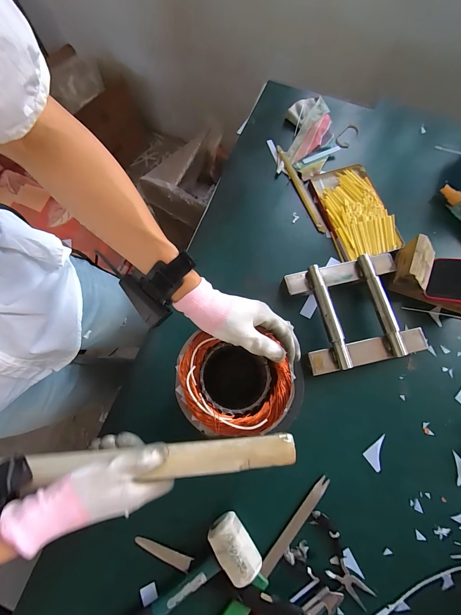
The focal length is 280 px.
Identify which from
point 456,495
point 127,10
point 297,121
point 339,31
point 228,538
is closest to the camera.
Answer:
point 228,538

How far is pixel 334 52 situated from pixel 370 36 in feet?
0.458

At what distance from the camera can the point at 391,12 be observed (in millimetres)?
1047

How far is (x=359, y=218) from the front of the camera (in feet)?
1.719

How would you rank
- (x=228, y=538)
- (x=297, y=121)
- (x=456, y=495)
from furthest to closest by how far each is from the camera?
1. (x=297, y=121)
2. (x=456, y=495)
3. (x=228, y=538)

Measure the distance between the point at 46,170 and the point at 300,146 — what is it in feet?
1.658

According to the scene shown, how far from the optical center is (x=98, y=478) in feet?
0.867

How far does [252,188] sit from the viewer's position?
57.3cm

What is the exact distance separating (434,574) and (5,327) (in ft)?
2.111

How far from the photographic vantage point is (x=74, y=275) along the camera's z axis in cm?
42.9

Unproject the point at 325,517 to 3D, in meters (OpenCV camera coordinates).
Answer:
(0.139, 0.306, 0.401)

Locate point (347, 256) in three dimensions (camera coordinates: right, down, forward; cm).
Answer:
(21.8, -9.5, 51.5)

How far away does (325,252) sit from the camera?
0.521 meters

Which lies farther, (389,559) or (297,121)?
(297,121)

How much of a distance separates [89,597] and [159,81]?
1667mm

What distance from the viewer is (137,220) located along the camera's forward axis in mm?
279

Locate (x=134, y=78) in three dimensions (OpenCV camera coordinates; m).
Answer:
(-0.426, -1.017, 1.223)

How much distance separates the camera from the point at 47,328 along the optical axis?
1.125ft

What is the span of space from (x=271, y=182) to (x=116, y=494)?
0.574m

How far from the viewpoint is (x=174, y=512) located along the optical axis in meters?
0.420

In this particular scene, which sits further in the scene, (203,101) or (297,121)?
(203,101)

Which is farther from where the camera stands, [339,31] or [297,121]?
[339,31]

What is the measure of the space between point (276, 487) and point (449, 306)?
1.379ft
